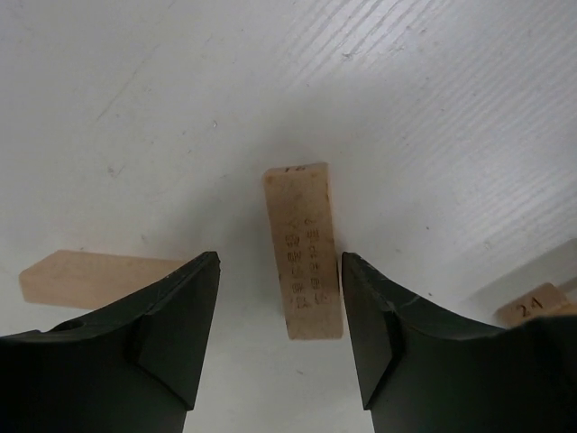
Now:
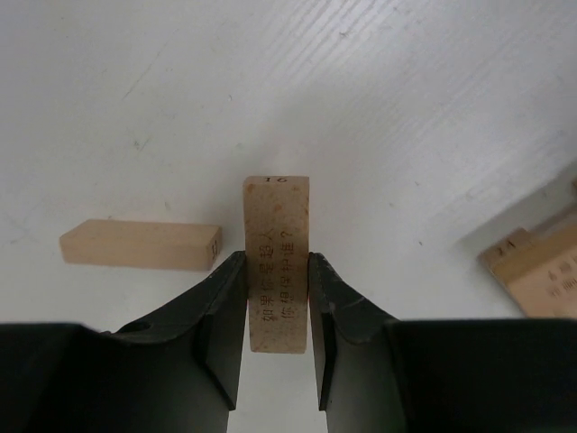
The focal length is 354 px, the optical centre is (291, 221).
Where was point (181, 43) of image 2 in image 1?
[162, 60]
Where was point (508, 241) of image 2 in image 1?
[532, 298]
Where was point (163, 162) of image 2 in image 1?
[140, 191]
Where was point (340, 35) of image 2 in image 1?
[343, 56]
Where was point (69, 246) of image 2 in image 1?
[30, 284]
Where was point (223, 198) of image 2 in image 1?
[206, 233]
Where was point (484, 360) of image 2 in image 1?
on the gripper
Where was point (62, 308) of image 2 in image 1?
hidden
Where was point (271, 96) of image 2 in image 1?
[262, 122]
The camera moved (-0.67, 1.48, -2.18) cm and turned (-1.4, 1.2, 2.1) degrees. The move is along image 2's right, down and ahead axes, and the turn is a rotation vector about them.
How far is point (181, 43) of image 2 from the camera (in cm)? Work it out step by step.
In image 1: (162, 60)
Lens distortion: small
Without the rotation = (162, 60) rotated by (1.4, -1.2, -2.1) degrees = (146, 53)
Disparity in x = 146 - 181 = -35 px
Pixels from centre = 146 - 291 = -145 px
Depth = (focal length * move right - pixels from centre * move ahead) / disparity = (354 * (-0.67) - (-145) * (-2.18)) / (-35) = (-237.18 - 316.1) / (-35) = -553.28 / (-35) = 15.8 cm
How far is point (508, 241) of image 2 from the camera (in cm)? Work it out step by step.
In image 1: (532, 298)
Lens distortion: small
Without the rotation = (532, 298) rotated by (1.4, -1.2, -2.1) degrees = (523, 279)
Disparity in y = 279 - 241 = 38 px
Pixels from centre = 279 - 221 = 58 px
Depth = (focal length * move down - pixels from centre * move ahead) / disparity = (354 * 1.48 - 58 * (-2.18)) / 38 = (523.92 - (-126.44)) / 38 = 650.36 / 38 = 17.1 cm
